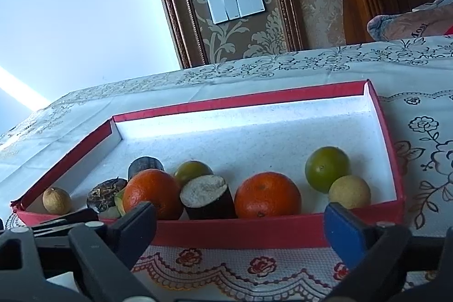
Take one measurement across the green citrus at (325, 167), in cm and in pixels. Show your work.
Actual size ≈ 3.3 cm
Opposite edges: (308, 183), (343, 152)
Apparent size = √((343 − 308)² + (183 − 152)²) = 47 px
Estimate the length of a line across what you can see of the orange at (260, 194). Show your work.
Actual size ≈ 4.2 cm
Opposite edges: (235, 197), (299, 192)
Apparent size = √((299 − 235)² + (197 − 192)²) = 64 px
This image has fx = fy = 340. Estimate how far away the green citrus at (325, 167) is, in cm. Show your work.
Distance from the camera = focal length × actual size / apparent size = 340 × 3.3 / 47 = 23.9 cm
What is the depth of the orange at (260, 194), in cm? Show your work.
Distance from the camera = focal length × actual size / apparent size = 340 × 4.2 / 64 = 22.3 cm
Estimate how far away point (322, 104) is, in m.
0.348
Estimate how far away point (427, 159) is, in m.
0.245
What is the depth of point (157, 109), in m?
0.406
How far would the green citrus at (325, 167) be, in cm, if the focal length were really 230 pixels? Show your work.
Distance from the camera = focal length × actual size / apparent size = 230 × 3.3 / 47 = 16.1 cm
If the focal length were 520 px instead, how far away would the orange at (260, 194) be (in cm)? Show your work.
Distance from the camera = focal length × actual size / apparent size = 520 × 4.2 / 64 = 34.1 cm
